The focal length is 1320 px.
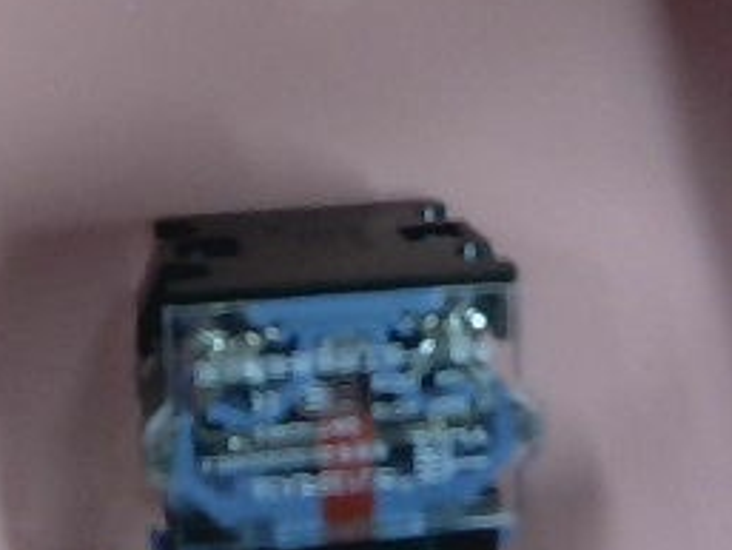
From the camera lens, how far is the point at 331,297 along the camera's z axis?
0.119 metres

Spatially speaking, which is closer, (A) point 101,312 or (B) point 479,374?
(B) point 479,374

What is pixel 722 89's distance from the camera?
0.149 metres

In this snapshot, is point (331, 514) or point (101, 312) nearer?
point (331, 514)

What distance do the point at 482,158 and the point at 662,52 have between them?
2.3 cm

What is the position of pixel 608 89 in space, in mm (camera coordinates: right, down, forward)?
(27, -20, 147)

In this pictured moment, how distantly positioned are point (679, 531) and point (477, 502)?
0.051m

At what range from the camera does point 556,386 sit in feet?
0.517

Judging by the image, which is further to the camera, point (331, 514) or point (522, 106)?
point (522, 106)

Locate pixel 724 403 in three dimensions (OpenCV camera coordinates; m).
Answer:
(0.042, 0.015, 0.163)

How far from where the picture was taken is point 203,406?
0.120 metres

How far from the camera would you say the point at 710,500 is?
0.167m

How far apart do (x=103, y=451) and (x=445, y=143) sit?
0.051 metres

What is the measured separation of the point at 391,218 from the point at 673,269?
3.7 cm

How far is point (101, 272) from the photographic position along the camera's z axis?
0.467 feet

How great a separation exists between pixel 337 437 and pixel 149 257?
3.4 cm

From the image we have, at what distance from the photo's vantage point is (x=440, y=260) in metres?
0.124

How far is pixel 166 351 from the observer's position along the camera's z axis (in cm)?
11.9

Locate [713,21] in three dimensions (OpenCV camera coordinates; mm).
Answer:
(38, -28, 146)

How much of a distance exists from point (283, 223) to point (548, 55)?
0.034 m

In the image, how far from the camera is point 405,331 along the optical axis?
0.121m
